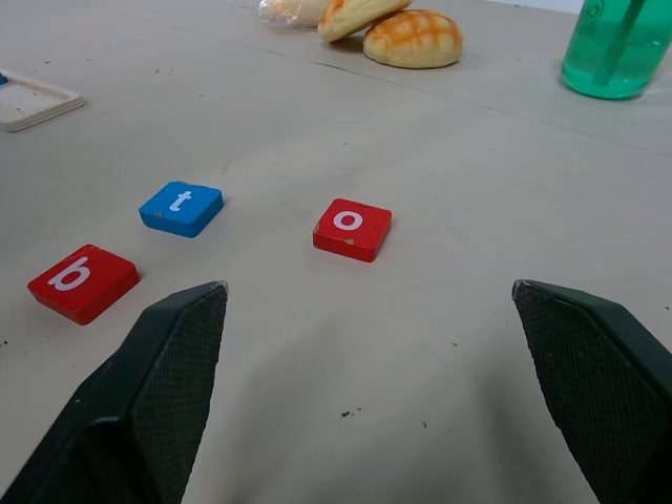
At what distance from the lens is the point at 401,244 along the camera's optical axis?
198 millimetres

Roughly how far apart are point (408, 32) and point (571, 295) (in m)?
0.358

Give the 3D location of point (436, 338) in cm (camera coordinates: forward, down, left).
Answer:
(15.7, 3.3, -3.9)

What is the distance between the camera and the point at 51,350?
0.526ft

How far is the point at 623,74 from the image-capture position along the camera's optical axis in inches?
12.42

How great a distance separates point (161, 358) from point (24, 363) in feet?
0.432

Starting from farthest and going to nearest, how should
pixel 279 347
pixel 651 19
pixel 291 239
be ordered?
pixel 651 19 > pixel 291 239 > pixel 279 347

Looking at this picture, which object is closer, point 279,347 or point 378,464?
point 378,464

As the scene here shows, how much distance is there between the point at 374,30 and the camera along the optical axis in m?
0.391

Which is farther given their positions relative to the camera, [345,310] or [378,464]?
[345,310]

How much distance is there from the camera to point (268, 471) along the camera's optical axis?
0.399 feet

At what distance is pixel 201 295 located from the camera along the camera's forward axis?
3.34 inches

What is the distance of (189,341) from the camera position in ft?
0.249

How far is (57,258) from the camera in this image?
0.652 feet

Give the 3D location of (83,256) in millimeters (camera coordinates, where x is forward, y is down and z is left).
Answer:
(179, 2, 108)

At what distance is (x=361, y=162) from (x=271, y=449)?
176 millimetres

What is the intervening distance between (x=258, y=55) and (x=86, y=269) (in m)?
0.313

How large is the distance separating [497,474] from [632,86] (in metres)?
0.334

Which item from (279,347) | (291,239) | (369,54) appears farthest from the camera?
(369,54)

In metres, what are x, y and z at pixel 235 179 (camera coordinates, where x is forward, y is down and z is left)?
(0.242, -0.042, 0.056)

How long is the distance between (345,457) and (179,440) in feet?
0.229

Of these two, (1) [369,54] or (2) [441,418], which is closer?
(2) [441,418]

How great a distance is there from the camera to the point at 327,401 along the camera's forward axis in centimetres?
13.9
